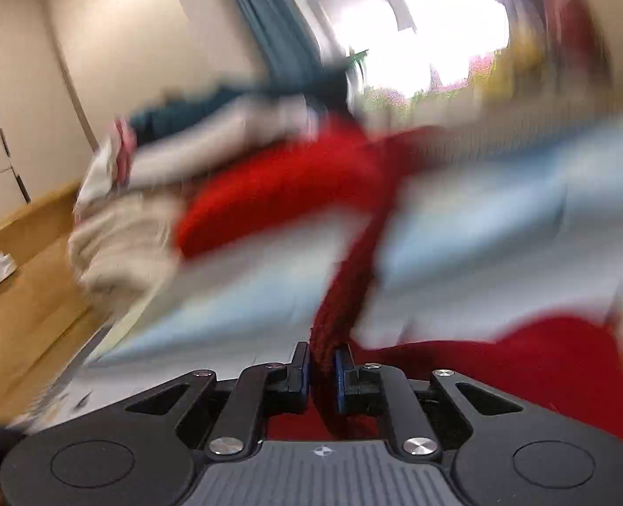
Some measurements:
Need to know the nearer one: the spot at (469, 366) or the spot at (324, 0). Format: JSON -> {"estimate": "spot at (469, 366)"}
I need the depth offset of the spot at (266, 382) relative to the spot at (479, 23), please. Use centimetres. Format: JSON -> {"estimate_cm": -128.7}
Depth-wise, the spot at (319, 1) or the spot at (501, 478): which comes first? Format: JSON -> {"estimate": "spot at (501, 478)"}
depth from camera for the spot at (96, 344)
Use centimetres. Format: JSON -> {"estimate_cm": 100.3}
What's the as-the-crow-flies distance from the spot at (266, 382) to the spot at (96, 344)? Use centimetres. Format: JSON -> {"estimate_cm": 124.5}
